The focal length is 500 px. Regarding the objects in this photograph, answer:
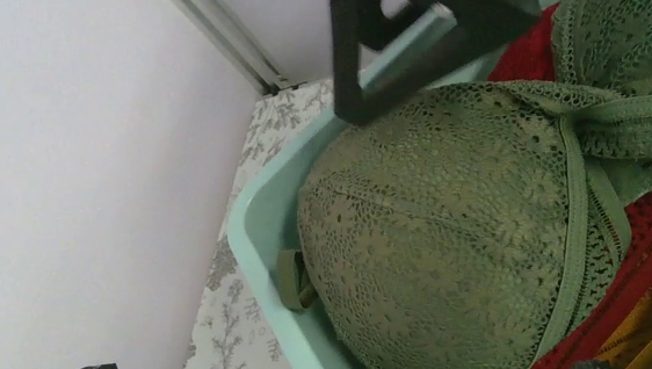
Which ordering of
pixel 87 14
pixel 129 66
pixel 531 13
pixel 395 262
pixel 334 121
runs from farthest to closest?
pixel 129 66 → pixel 87 14 → pixel 334 121 → pixel 395 262 → pixel 531 13

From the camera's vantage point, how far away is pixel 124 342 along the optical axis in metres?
0.401

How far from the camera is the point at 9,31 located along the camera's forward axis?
36.0 cm

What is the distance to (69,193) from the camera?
1.248 feet

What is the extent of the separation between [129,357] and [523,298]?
34.2 cm

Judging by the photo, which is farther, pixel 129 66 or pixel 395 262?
pixel 129 66

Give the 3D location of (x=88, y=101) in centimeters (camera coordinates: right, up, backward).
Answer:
(-19.1, 6.6, -40.8)

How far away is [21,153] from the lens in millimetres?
353

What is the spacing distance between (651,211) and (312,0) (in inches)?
15.95

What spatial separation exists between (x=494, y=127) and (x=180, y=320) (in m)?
0.363

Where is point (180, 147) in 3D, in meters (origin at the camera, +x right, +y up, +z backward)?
(-0.140, 0.035, -0.486)

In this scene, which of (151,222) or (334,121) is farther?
(151,222)

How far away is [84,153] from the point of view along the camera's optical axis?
39.6cm

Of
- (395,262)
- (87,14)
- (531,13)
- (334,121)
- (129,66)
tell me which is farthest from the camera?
(129,66)

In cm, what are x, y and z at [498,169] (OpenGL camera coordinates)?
(6.0, 0.5, -17.6)

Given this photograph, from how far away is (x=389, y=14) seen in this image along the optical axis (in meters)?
0.249

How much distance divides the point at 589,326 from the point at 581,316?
1.2 centimetres

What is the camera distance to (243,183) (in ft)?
1.712

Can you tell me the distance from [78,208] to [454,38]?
326mm

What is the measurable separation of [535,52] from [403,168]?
104mm

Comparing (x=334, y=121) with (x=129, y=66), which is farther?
(x=129, y=66)

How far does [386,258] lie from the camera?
18.0 cm

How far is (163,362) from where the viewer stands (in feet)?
1.416
